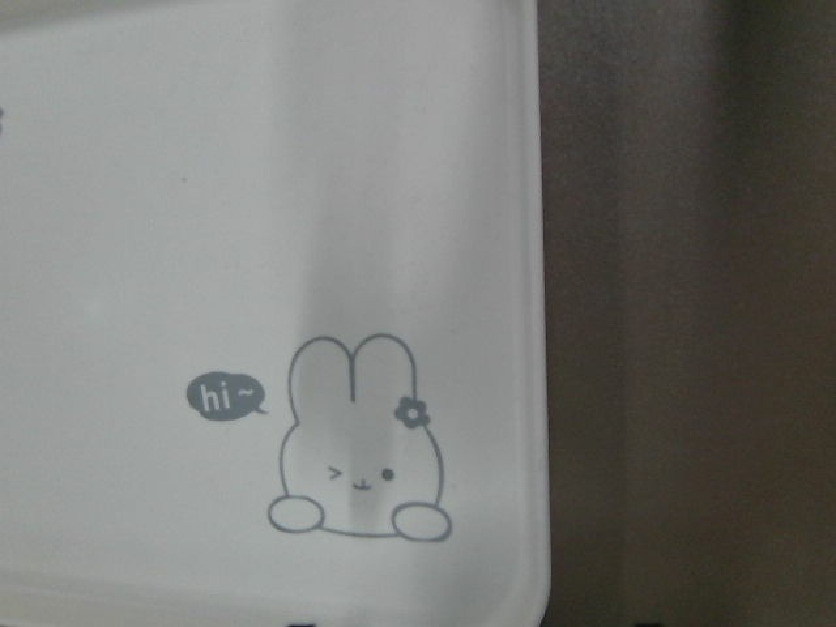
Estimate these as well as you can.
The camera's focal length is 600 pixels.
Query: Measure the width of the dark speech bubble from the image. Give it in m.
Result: 0.015 meters
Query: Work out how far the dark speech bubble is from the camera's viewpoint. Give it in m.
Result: 0.199 meters
